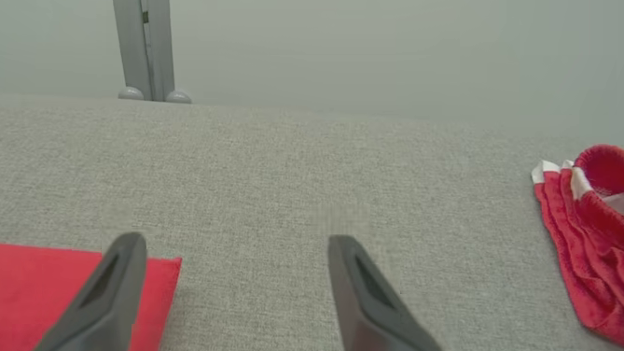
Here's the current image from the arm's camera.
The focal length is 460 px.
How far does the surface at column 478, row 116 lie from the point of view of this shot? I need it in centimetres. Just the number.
74.4
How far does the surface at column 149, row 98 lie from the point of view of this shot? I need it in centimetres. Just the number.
69.9
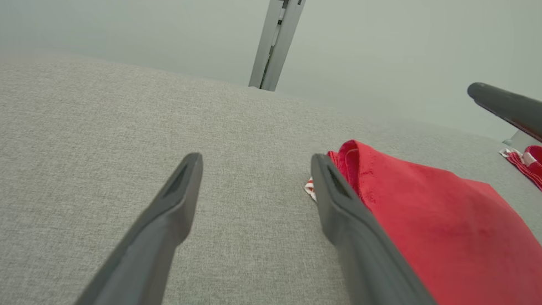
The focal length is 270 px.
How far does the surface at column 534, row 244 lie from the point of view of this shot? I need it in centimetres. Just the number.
23.5
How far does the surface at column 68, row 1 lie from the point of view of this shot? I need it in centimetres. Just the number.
52.2
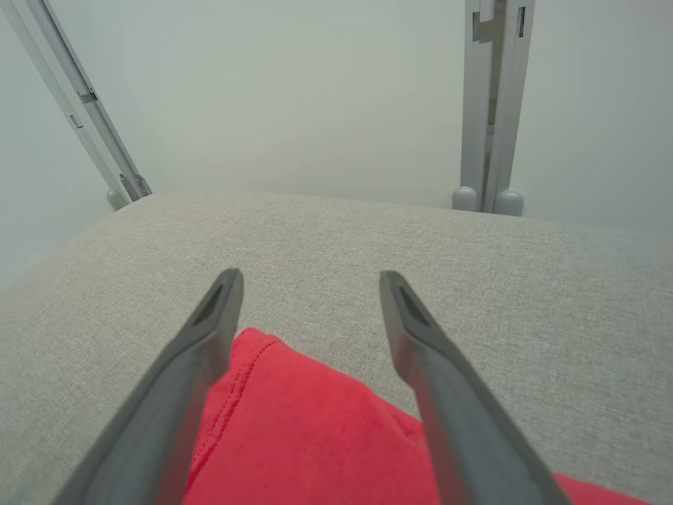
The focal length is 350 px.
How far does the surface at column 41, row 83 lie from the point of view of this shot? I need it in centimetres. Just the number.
68.3
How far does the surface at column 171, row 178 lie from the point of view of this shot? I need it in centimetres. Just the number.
98.1
